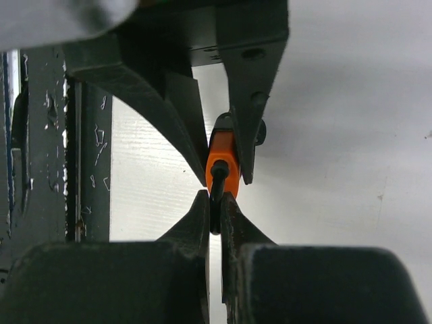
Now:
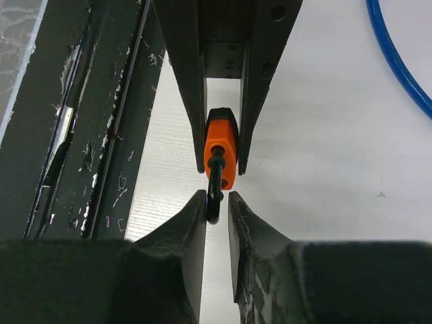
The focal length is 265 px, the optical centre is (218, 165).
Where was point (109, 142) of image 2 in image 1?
[72, 89]
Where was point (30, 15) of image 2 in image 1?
out of view
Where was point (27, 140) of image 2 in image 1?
out of view
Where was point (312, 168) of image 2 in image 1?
[335, 103]
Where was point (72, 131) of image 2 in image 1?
[26, 79]
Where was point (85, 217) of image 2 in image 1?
[65, 181]
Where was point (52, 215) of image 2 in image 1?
[32, 180]
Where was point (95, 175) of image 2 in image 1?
[64, 132]
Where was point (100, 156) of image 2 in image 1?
[65, 109]
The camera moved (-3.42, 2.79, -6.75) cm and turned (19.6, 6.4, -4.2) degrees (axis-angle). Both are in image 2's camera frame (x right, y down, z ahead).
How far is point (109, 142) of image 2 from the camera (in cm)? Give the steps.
In image 1: (72, 89)
Lens distortion: small
Without the rotation = (72, 89) rotated by (-19.6, -6.4, 4.2) degrees = (41, 168)
Parallax in x = 41 - 109 = -68 px
Pixels from centre = 41 - 218 = -177 px
Depth = (focal length * move right - pixels from centre * move ahead) / parallax = (265 * (-3.42) - (-177) * (-6.75)) / (-68) = (-906.3 - 1194.75) / (-68) = -2101.05 / (-68) = 30.9 cm
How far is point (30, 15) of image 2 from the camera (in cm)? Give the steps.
In image 1: out of view, so can't triangulate
Depth by eye ~ 33.5 cm
